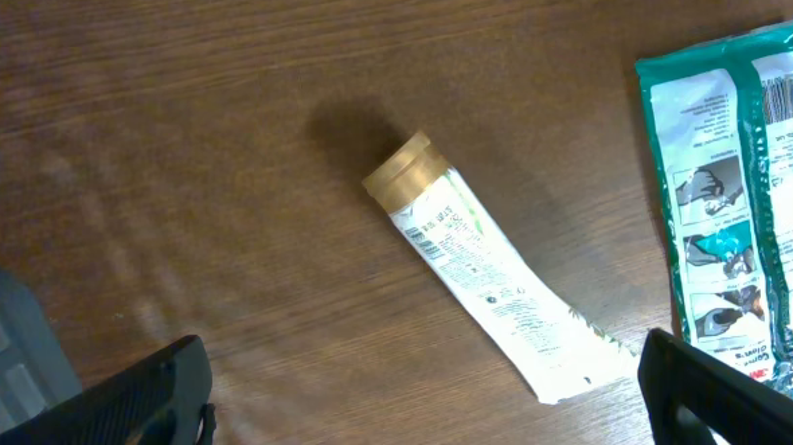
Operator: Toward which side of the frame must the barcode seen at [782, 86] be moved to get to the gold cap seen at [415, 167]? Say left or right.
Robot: Left.
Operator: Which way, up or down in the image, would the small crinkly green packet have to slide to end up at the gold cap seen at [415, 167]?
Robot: Down.
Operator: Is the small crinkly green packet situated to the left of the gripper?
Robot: No.
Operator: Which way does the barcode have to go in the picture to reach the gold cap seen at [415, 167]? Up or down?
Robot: Down.
